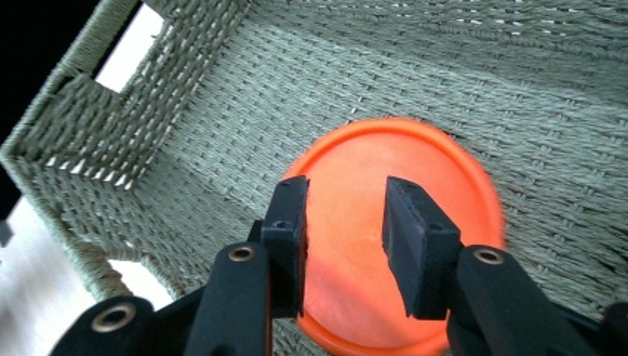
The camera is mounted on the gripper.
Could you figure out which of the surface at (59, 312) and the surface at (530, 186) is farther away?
the surface at (59, 312)

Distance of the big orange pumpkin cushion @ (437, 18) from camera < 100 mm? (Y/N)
not in view

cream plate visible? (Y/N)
N

